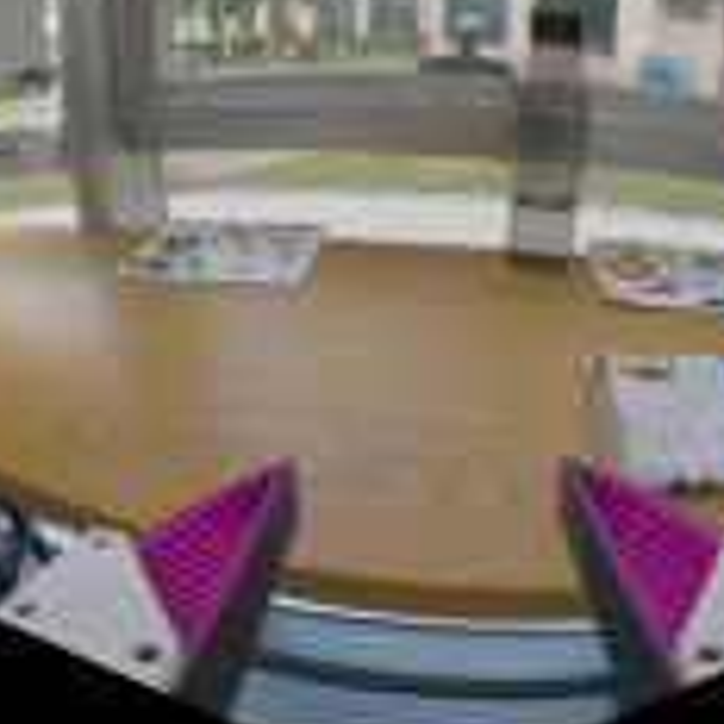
Can you measure the surface at <514, 59> to the surface at <695, 396>? Use a full sentence. The real-world distance between the surface at <514, 59> and the surface at <695, 396> is approximately 443 mm.
From the camera's viewpoint, is the surface at <596, 533> closer in than the surface at <627, 159>? yes
Work out how far the surface at <321, 65> is from the camera's viewpoint. Use a full sentence. The surface at <321, 65> is at a depth of 603 mm.
